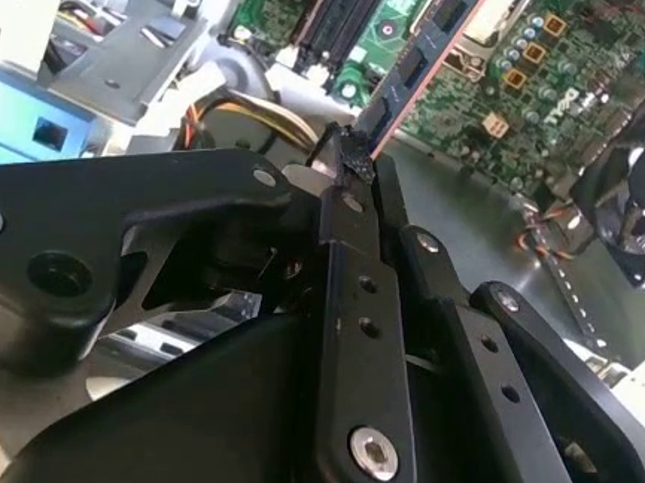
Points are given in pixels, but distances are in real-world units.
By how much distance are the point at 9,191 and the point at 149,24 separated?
25.4 centimetres

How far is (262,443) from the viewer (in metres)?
0.068

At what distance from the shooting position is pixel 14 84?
0.200 metres

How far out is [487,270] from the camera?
0.983 feet

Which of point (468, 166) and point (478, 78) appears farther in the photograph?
point (468, 166)

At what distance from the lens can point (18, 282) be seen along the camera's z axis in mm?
67

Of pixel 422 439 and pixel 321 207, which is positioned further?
pixel 321 207

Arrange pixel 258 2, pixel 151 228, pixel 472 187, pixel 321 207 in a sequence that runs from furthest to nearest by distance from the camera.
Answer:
pixel 472 187
pixel 258 2
pixel 321 207
pixel 151 228

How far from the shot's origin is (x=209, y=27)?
34.1 centimetres

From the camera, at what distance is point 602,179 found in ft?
1.046

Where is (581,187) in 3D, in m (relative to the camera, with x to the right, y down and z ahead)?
(0.148, -0.031, 0.330)

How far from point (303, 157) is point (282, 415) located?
32.9 centimetres

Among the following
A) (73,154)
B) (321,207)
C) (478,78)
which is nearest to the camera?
(321,207)

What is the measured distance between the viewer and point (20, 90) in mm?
200

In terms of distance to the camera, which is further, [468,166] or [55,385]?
[468,166]

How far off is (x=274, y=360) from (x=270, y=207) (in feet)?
0.114

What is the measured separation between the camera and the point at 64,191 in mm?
82

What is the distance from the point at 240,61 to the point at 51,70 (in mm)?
150

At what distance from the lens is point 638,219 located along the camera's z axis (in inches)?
11.19

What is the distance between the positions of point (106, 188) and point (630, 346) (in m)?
0.271

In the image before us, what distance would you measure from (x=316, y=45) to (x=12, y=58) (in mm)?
176

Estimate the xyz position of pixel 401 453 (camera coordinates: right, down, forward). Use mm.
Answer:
(9, 23, 66)

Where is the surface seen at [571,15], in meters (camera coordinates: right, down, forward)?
(0.145, -0.131, 0.330)
